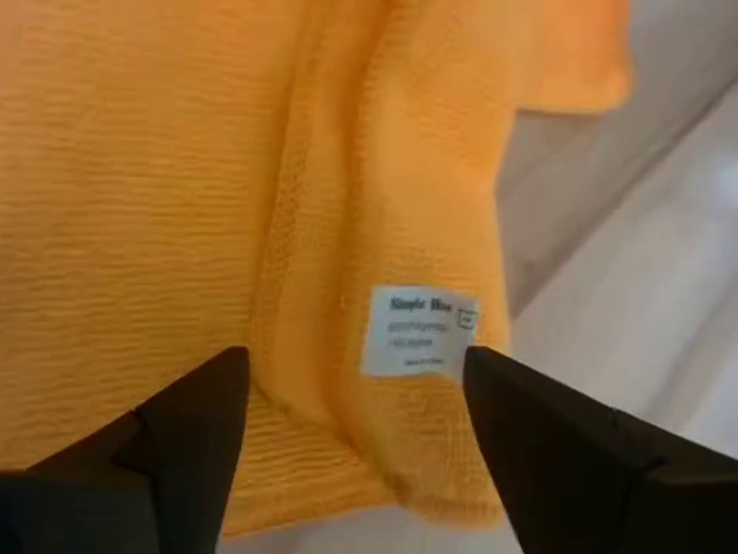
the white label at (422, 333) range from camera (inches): 5
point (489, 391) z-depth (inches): 4
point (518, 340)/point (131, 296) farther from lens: point (518, 340)
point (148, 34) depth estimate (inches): 4
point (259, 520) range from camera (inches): 4
